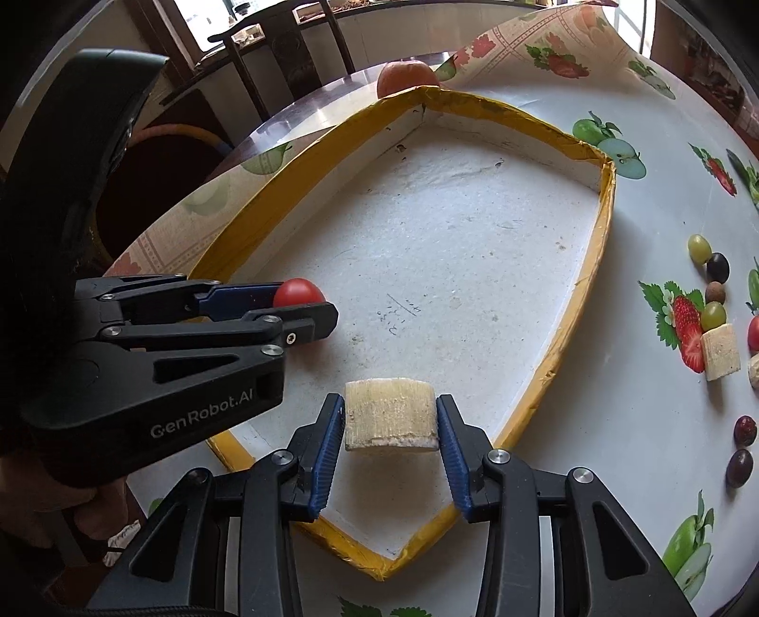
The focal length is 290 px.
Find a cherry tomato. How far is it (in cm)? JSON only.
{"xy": [296, 290], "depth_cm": 15.0}
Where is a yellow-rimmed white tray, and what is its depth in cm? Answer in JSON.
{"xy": [449, 219], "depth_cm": 18.5}
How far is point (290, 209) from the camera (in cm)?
18.8
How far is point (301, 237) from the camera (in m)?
0.199
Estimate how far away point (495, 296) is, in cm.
15.7
